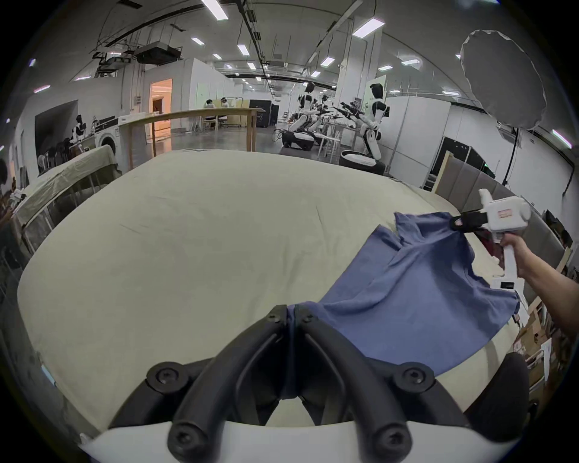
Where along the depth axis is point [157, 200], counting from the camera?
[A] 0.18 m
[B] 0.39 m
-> B
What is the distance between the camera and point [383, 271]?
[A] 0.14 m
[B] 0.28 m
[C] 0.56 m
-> B
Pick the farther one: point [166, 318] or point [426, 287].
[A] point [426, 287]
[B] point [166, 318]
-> A
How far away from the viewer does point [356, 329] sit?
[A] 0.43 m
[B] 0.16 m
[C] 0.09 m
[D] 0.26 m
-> B
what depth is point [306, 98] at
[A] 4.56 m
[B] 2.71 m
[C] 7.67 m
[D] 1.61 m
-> B
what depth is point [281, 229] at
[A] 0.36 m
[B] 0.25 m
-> A
